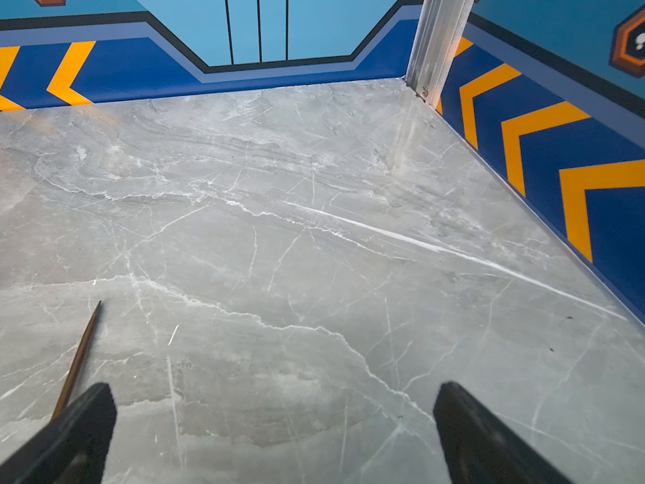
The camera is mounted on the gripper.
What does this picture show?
A slim, dark brown pointed stick lies on a grey marble-patterned surface bordered by blue panels with orange chevrons, with two dark gripper fingers at the bottom edge.
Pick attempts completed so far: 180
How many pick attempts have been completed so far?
180 pick attempts
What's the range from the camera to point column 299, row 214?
258 mm
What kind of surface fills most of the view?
A grey marble-patterned surface
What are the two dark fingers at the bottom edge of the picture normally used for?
Gripping and picking up objects
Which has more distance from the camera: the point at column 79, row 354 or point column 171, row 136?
point column 171, row 136
